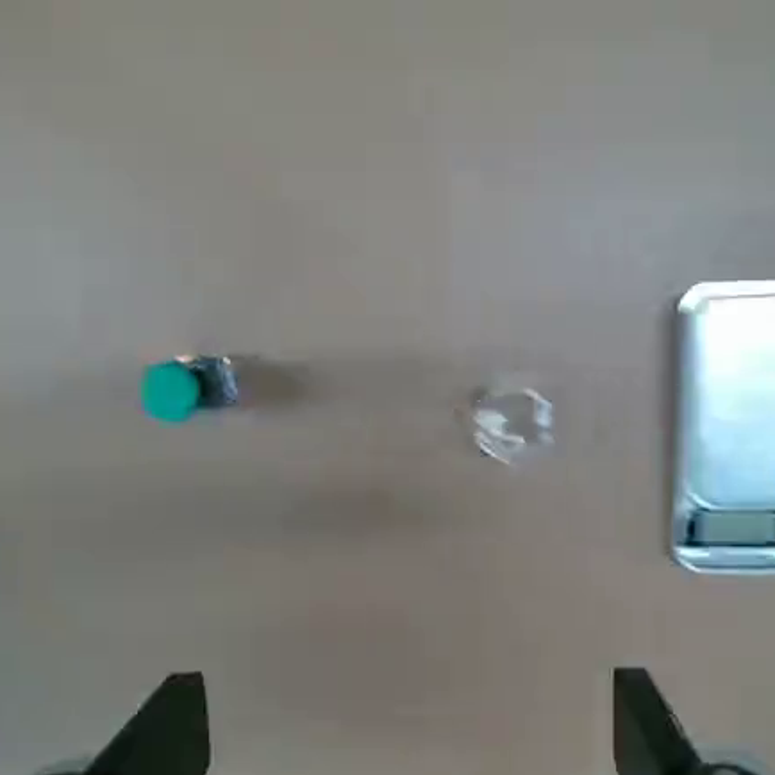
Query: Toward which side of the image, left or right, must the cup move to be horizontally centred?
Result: left
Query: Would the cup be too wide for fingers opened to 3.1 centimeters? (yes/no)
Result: yes
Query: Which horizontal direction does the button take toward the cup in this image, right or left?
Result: right
